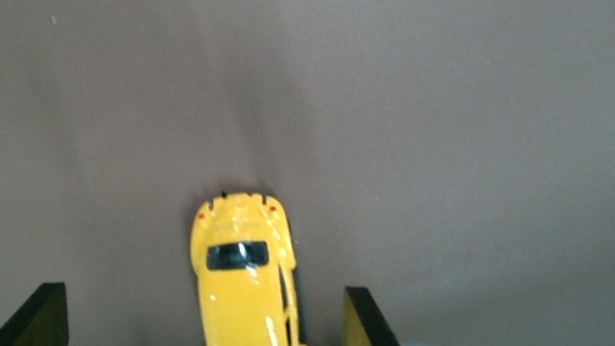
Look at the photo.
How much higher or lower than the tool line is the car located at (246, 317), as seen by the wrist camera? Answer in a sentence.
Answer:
In the wrist camera image, the vertical offset of the car located at (246, 317) from the gripper's pointing line is 0.9 inches down.
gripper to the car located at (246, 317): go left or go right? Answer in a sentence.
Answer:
The side of the gripper that the car located at (246, 317) is on is the right.
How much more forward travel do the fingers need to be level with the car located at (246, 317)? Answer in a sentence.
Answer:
The approach-axis offset between the TCP and the car located at (246, 317) is 1.0 inches.
